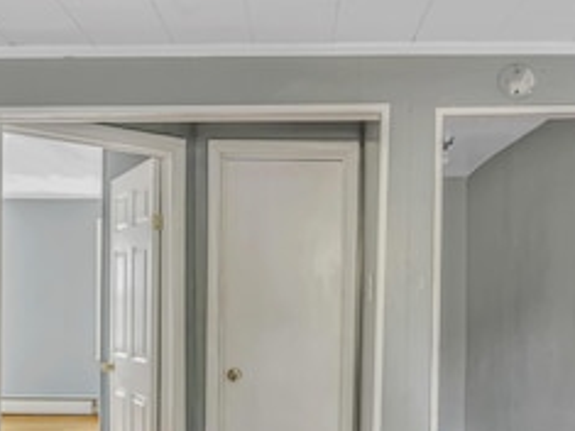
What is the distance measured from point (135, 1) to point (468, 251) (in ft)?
12.1

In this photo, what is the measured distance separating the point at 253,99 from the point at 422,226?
83 cm

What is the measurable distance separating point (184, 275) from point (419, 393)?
1368mm

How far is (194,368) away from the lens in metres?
3.36

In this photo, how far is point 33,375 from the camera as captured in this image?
7593 mm

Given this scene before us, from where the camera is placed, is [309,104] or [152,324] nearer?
[309,104]

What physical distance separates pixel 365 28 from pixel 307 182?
109 centimetres

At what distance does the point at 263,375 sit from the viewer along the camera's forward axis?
342 centimetres

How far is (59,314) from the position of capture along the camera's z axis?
7.72 meters

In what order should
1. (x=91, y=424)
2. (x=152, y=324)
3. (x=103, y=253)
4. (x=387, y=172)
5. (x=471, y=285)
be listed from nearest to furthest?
(x=387, y=172)
(x=152, y=324)
(x=103, y=253)
(x=471, y=285)
(x=91, y=424)

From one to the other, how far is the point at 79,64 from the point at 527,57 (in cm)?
176

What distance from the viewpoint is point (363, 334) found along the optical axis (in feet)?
9.82

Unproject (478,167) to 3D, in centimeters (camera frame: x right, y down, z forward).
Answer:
(149, -34, 522)

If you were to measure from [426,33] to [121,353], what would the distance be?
232 cm

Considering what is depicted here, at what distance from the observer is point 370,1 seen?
2343 mm

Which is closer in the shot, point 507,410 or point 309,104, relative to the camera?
point 309,104

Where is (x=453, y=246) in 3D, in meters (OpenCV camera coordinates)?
(1.40, 0.28, 5.53)

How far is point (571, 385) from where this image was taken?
10.9 feet

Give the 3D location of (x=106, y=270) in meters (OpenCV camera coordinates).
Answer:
(-1.09, 0.36, 4.17)

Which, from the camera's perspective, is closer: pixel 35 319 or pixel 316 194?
pixel 316 194

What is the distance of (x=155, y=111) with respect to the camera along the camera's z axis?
2.80 m

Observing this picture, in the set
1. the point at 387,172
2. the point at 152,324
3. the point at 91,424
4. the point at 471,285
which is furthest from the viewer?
the point at 91,424

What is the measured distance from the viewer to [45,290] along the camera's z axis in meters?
7.79
